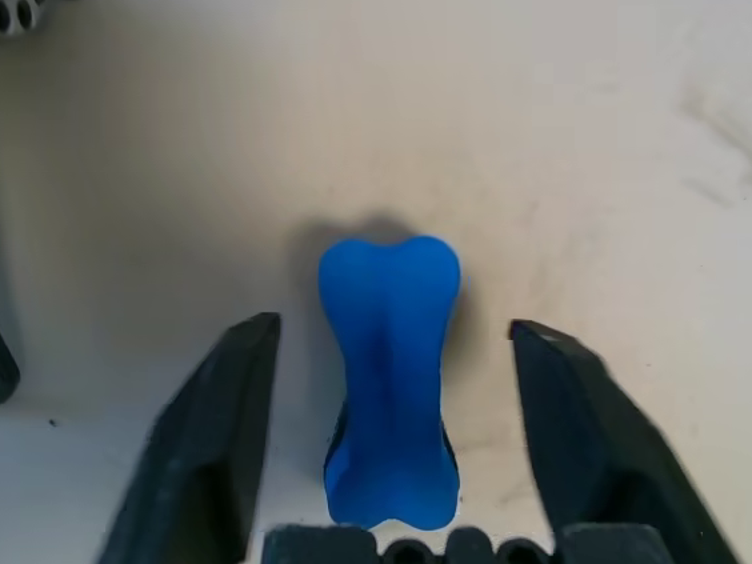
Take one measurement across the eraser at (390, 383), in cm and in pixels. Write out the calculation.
Actual span ≈ 5.9 cm
Endpoints: (390, 244), (390, 519)
Apparent span = 519 - 244 = 275 px
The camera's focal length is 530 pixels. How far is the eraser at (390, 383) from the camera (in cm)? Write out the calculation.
Distance from the camera = focal length · actual span / apparent span = 530 · 5.9 / 275 = 11.4 cm
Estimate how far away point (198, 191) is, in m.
0.130
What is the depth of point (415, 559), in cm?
6.4
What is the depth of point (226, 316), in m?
0.132
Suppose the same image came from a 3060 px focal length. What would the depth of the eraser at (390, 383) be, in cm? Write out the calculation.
Distance from the camera = focal length · actual span / apparent span = 3060 · 5.9 / 275 = 65.7 cm
